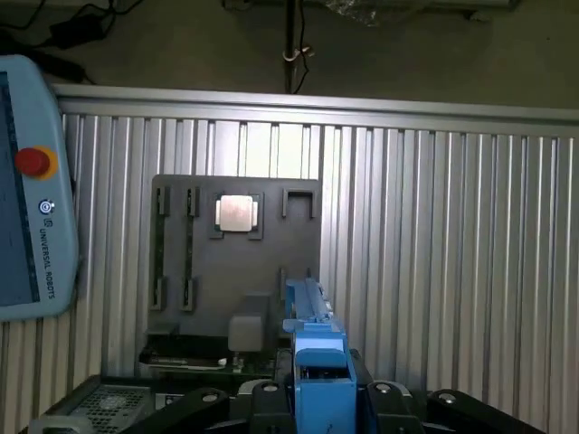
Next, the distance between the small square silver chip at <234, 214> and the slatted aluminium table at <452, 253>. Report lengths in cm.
27.4 centimeters
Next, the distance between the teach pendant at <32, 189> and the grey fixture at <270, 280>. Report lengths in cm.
28.8 centimeters
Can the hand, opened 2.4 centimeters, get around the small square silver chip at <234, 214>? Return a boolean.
false
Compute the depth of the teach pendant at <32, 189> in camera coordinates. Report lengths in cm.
39.2 centimeters
